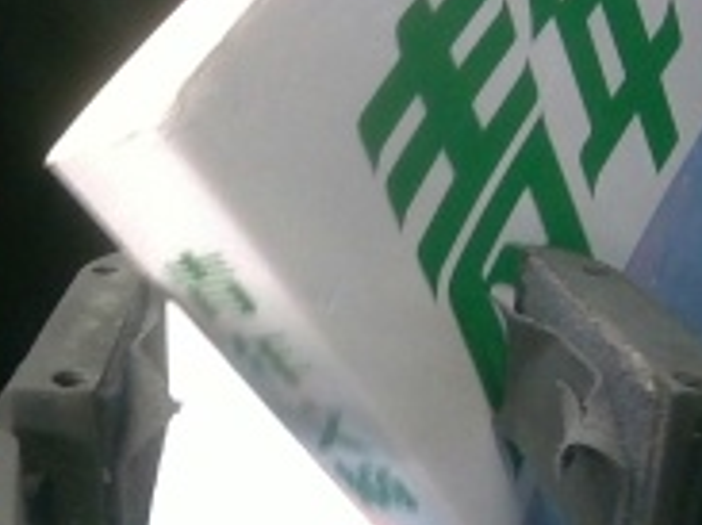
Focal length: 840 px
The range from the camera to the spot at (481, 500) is 10 centimeters.
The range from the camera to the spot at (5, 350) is 136 centimeters.
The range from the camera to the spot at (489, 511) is 10 centimeters.
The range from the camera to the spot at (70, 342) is 8 centimeters.
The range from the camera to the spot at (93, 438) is 7 centimeters.
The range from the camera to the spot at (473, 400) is 10 centimeters.
